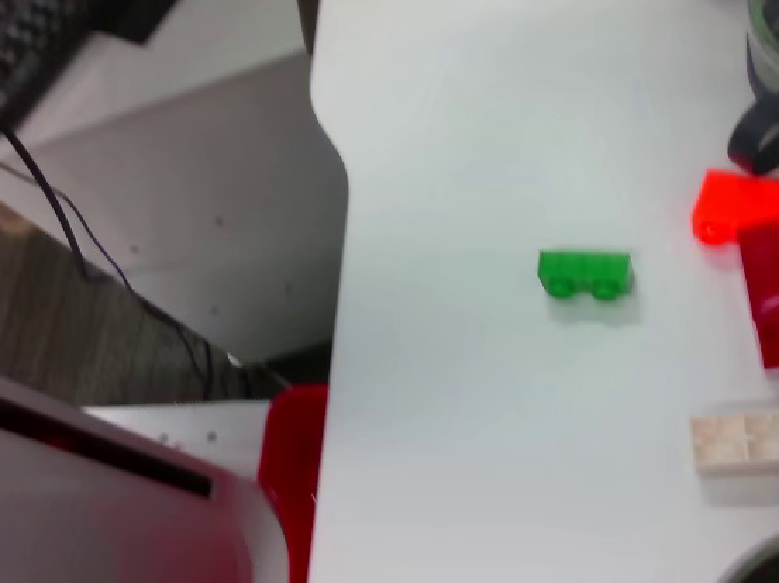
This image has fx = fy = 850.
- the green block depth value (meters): 0.30
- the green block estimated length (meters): 0.03
